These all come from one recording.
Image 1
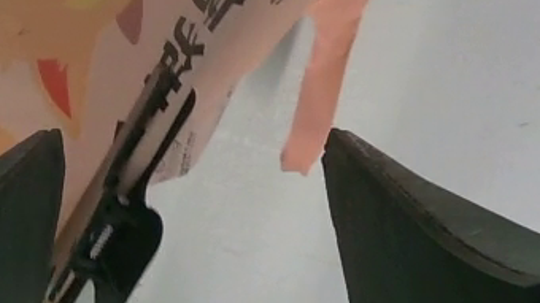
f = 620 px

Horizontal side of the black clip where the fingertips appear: right
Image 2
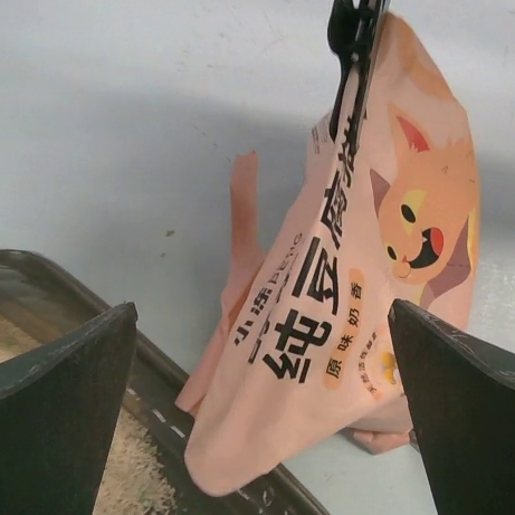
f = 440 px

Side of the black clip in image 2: right.
